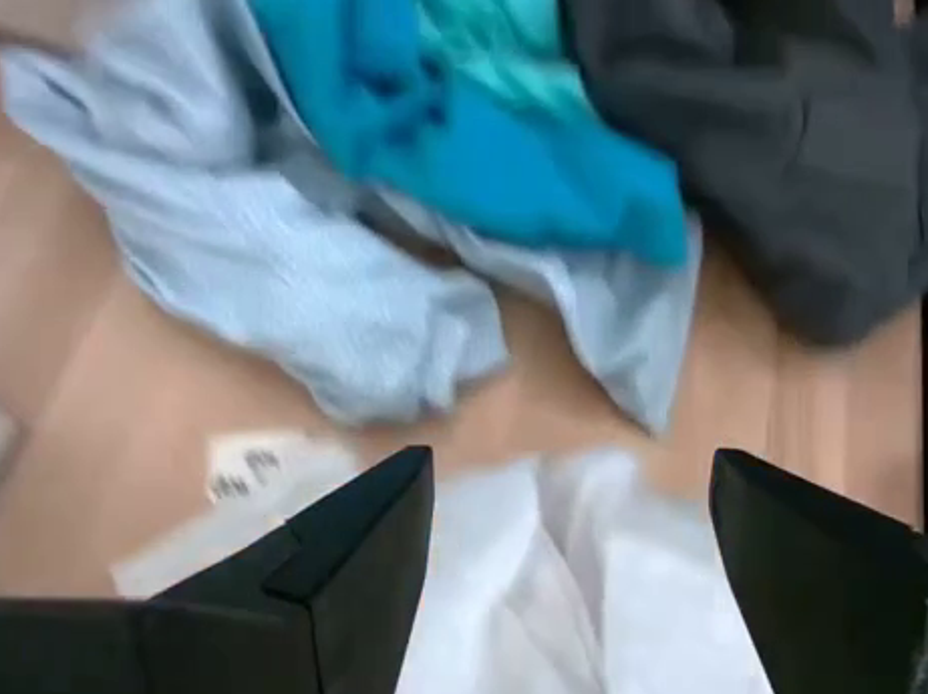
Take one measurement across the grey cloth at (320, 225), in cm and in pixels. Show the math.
Real size ≈ 38.6 cm
Edge pixels: (0, 58), (669, 408)
Size in pixels = √((669 − 0)² + (408 − 58)²) = 755 px
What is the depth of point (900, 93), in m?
0.34
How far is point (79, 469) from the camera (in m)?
0.33
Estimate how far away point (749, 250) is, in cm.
35.7
